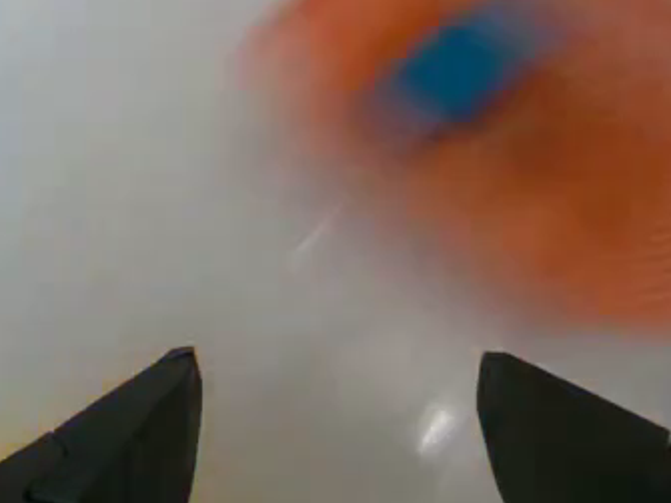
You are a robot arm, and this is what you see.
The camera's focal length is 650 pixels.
Query: depth of the spot at pixel (75, 379)
No need to be exact.
Result: About 23 centimetres.
Query: How far off is the spot at pixel (417, 47) from the spot at pixel (75, 379)? No need to be exact.
Result: About 20 centimetres.
Query: Where along the depth axis is the spot at pixel (245, 127), counting from the camera? No need to be exact.
Result: About 27 centimetres.
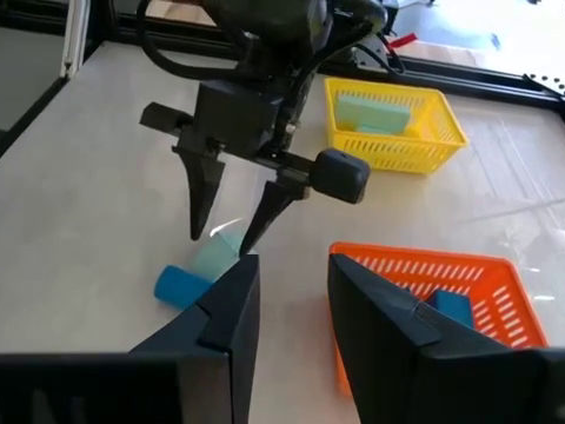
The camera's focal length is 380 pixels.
Query: depth of the spot at pixel (280, 164)
No need to be exact.
Result: About 29 centimetres.
Query: How far off is the spot at pixel (280, 164) from the spot at pixel (470, 272)? No need to be exact.
Result: About 18 centimetres.
Query: Where along the depth axis is the spot at pixel (419, 75), counting from the camera? No need to be exact.
Result: About 60 centimetres.
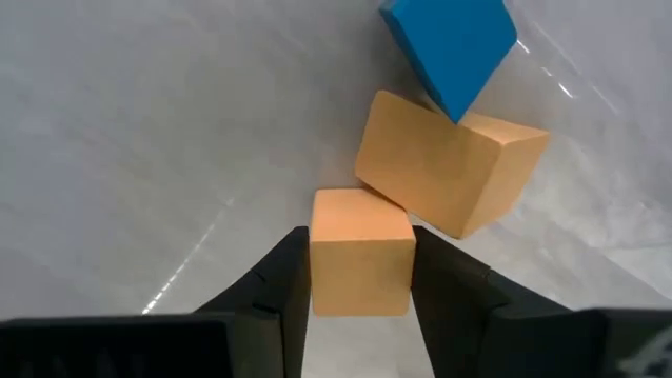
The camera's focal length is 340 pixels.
Query: depth of the spot at pixel (304, 85)
No need to be exact.
Result: About 11 centimetres.
Query: How far off is the spot at pixel (317, 297) from the spot at pixel (530, 281)? No need to be exact.
Result: About 9 centimetres.
Query: Where along the depth axis is the spot at pixel (530, 281), counting from the camera? No need to be exact.
Result: About 14 centimetres.
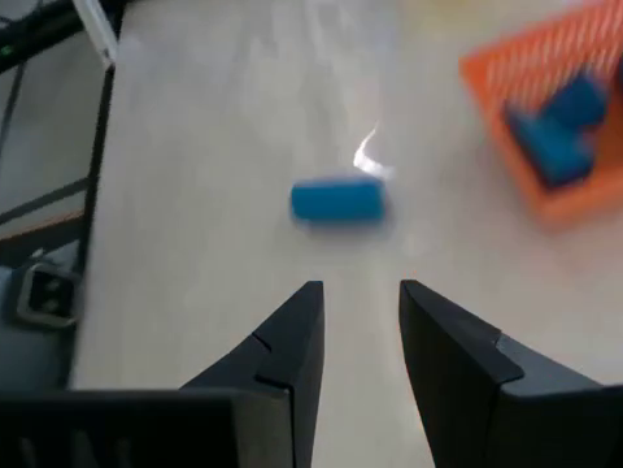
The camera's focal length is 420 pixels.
Query: depth of the spot at pixel (178, 103)
No need to be exact.
Result: About 43 centimetres.
Query: How far off is the spot at pixel (395, 414) from the spot at pixel (178, 103)? No need to be exact.
Result: About 36 centimetres.
Query: Where along the depth axis is the spot at pixel (395, 414), counting from the camera? No need to be exact.
Result: About 24 centimetres.
